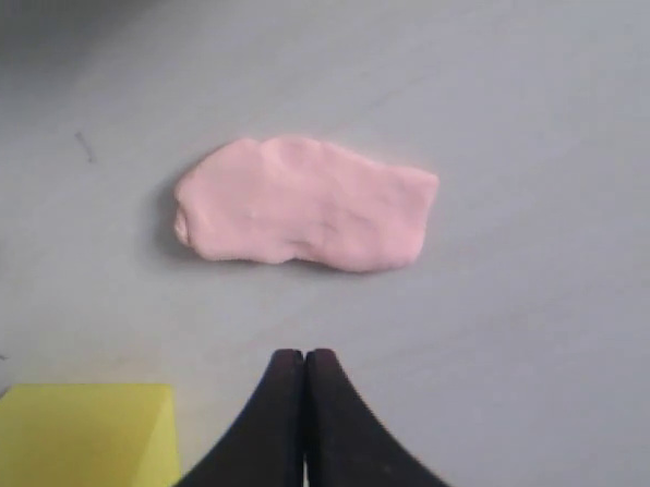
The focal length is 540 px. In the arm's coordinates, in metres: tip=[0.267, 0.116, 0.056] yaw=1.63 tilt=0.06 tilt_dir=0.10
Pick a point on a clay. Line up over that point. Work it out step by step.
Clay: at (308, 216)
Going straight down, the gripper lands at: (301, 264)
Offset right in the image ~ 0.002 m
Offset up in the image ~ 0.018 m
Image right, in the arm's axes = (cos(yaw), sin(yaw)) = (cos(1.63), sin(1.63)) = (-0.059, 0.998)
Image up, in the arm's axes = (-sin(yaw), cos(yaw)) = (-0.998, -0.059)
Move = offset right * image right + offset up * image up = 0.002 * (-0.059, 0.998) + 0.018 * (-0.998, -0.059) = (-0.018, 0.001) m
Goal = tip + move = (0.267, 0.116) + (-0.018, 0.001) = (0.249, 0.117) m
Length of the move = sqrt((-0.018)**2 + 0.001**2) = 0.018 m
Lined up before the move (within 0.02 m)? 0.018 < 0.02, so yes
